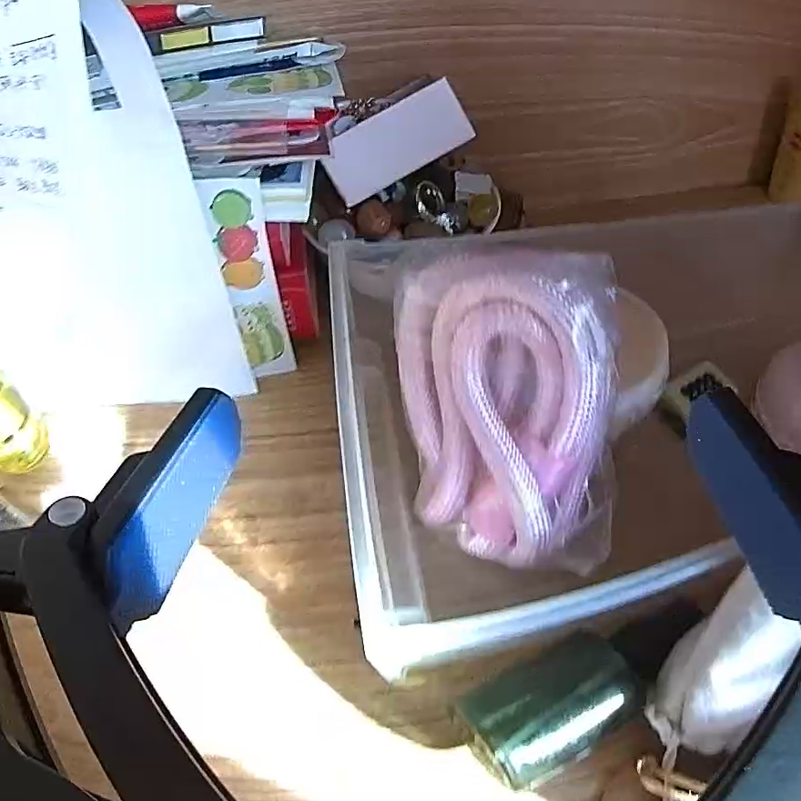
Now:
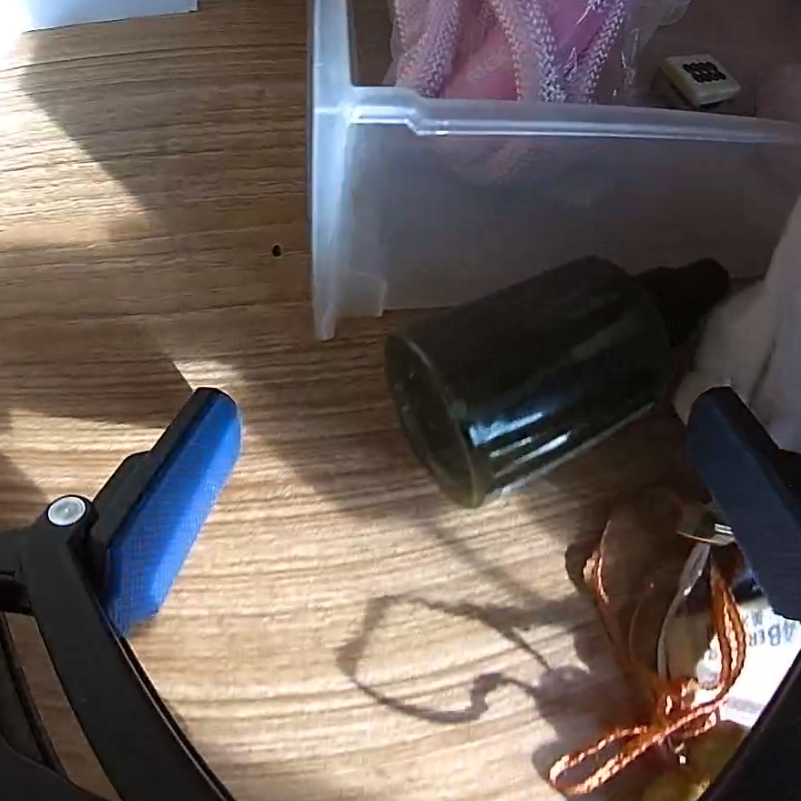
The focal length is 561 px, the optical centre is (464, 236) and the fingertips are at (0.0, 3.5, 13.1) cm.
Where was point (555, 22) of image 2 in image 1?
[537, 474]
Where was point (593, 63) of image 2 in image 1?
[573, 494]
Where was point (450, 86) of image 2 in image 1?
[467, 512]
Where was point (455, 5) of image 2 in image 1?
[461, 460]
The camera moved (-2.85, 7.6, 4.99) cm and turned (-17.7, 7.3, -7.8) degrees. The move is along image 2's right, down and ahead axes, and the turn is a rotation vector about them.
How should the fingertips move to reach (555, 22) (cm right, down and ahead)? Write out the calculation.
Match in image 1: (537, 474)
Lens distortion: too large to triangulate
Estimated depth ≈ 13.2 cm
Right of the camera ≈ 2.3 cm
Down from the camera ≈ -5.4 cm
Offset = (right, down, depth) - fingertips = (2.3, -5.4, 13.2) - (0.0, 3.5, 13.1) = (2.3, -8.9, 0.1) cm
Would the fingertips close on that exact spot? no
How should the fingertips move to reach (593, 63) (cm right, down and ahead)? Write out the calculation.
Match in image 1: (573, 494)
Lens distortion: too large to triangulate
Estimated depth ≈ 13.8 cm
Right of the camera ≈ 3.4 cm
Down from the camera ≈ -4.5 cm
Offset = (right, down, depth) - fingertips = (3.4, -4.5, 13.8) - (0.0, 3.5, 13.1) = (3.4, -8.0, 0.7) cm
Would the fingertips close on that exact spot? no
